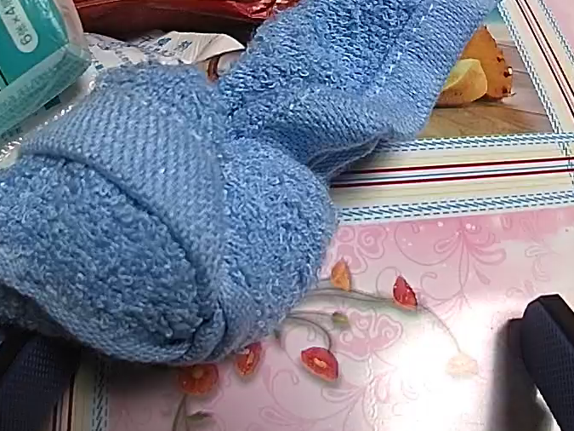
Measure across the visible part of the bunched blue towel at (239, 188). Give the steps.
Physical span ~ 4.9 cm
Endpoints: (193, 69), (288, 315)
Span in pixels = sqrt((288 - 193)**2 + (315 - 69)**2) = 264 px
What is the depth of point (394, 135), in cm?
11.0
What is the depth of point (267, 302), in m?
0.087
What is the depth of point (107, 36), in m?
0.144
